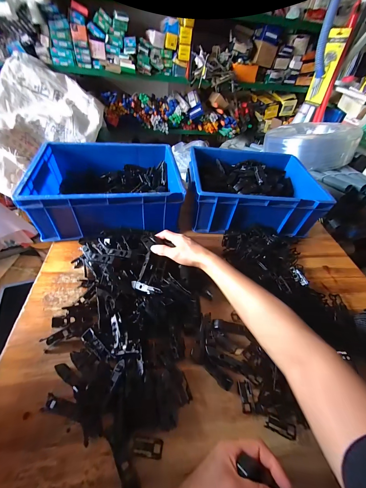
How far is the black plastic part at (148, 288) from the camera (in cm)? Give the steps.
Opposite edges: (131, 282), (162, 293)
True size: about 5.9 cm
Size in pixels = sqrt((162 - 131)^2 + (293 - 282)^2) = 33 px
Focal length: about 200 px
Distance from the camera = focal length * true size / size in pixels = 200 * 5.9 / 33 = 35.8 cm
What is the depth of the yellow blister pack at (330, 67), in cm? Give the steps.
Opposite edges: (342, 27), (311, 104)
True size: about 36.6 cm
Size in pixels = sqrt((342 - 311)^2 + (104 - 27)^2) = 83 px
Distance from the camera = focal length * true size / size in pixels = 200 * 36.6 / 83 = 88.2 cm
